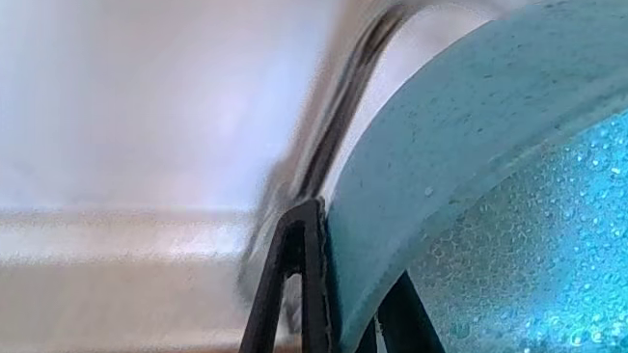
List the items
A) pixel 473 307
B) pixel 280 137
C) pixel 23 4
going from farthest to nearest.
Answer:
pixel 280 137
pixel 23 4
pixel 473 307

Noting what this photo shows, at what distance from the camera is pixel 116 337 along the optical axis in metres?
0.487

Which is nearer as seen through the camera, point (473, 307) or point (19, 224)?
point (473, 307)

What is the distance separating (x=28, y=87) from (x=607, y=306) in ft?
1.453

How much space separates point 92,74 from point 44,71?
0.117 ft

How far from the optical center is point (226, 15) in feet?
1.671

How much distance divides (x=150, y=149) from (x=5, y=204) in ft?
0.447

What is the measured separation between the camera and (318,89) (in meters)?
0.569

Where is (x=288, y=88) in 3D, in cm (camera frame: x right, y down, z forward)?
(-2.3, -7.7, 56.7)

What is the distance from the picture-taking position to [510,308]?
0.181m

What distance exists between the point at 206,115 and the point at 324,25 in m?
0.125

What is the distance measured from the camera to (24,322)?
1.556 ft

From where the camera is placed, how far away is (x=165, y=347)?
491mm

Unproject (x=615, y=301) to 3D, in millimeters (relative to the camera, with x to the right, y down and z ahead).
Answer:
(86, 36, 182)

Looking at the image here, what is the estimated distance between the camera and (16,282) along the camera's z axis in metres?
0.508

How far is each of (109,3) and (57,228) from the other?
0.666 ft

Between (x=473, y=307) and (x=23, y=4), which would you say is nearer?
(x=473, y=307)

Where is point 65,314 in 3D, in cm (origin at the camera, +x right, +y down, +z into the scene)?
(-20.4, 11.3, 49.1)

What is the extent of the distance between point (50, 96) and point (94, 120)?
3.9cm

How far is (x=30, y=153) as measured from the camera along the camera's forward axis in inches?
20.22

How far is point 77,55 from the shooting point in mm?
485

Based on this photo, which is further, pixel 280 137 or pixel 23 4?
pixel 280 137

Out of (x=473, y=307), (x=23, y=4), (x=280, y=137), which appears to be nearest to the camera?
(x=473, y=307)
